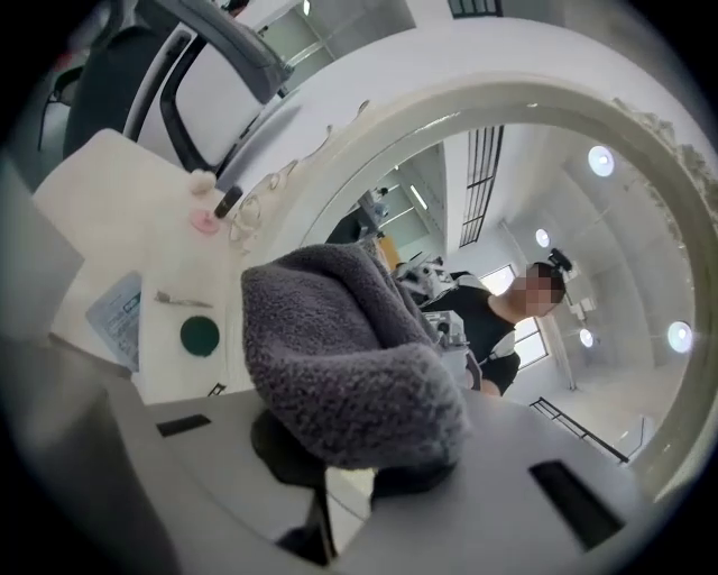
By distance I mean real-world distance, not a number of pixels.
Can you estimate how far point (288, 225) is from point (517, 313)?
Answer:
About 74.3 centimeters
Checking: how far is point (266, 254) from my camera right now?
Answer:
About 16.6 centimeters
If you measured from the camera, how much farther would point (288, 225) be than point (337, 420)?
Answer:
About 12.1 centimeters
